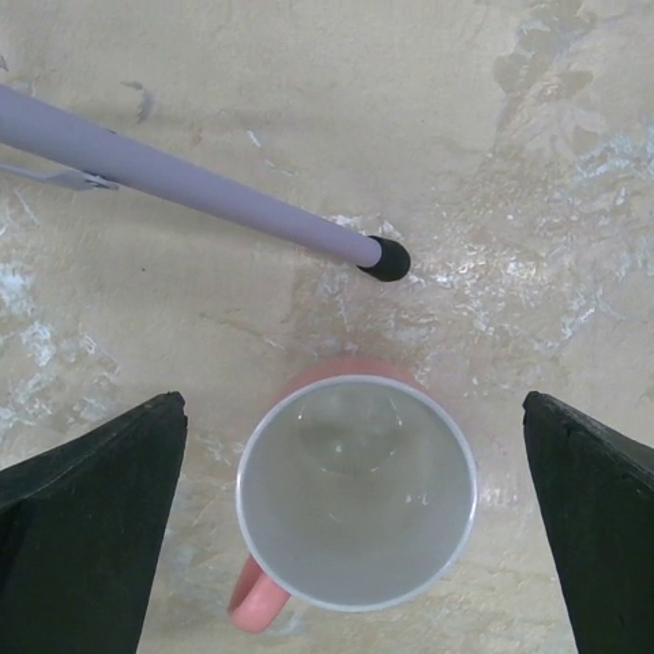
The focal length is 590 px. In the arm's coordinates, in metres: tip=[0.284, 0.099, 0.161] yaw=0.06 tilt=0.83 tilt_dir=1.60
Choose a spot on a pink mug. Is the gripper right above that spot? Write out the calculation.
Pink mug: pixel (357, 466)
Where the gripper would land: (343, 391)
Offset right in the picture: about 0.007 m
Offset up in the picture: about -0.037 m
Picture right, in the arm's axes = (cos(yaw), sin(yaw)) = (cos(0.06), sin(0.06)) = (0.998, 0.060)
Picture up, in the arm's axes = (-sin(yaw), cos(yaw)) = (-0.060, 0.998)
Move = offset right * picture right + offset up * picture up = 0.007 * (0.998, 0.060) + (-0.037) * (-0.060, 0.998) = (0.009, -0.037) m
Goal = tip + move = (0.284, 0.099) + (0.009, -0.037) = (0.293, 0.062) m
Distance to move = sqrt(0.009^2 + (-0.037)^2) = 0.038 m
Lined up (within 0.02 m)? 0.038 >= 0.02, so no
